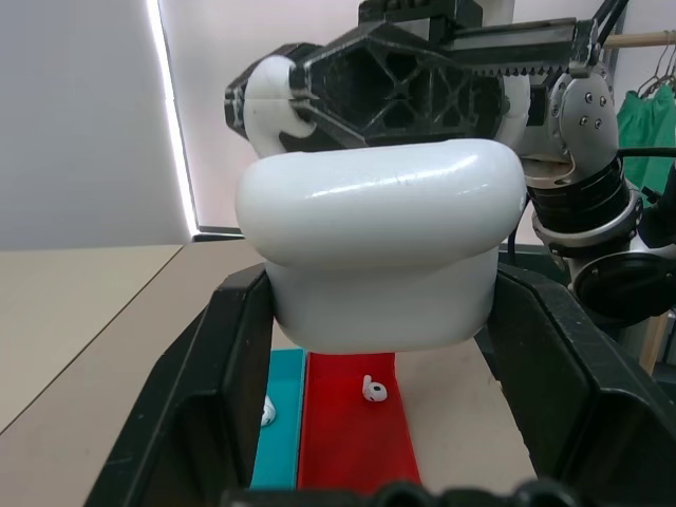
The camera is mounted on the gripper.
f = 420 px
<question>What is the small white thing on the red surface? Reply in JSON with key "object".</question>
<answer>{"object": "earbud"}</answer>
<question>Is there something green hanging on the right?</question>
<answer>Yes, something green hangs at the right edge.</answer>
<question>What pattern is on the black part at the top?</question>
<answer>A crisscross lattice</answer>
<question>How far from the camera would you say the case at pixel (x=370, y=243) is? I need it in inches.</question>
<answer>2.9in.</answer>
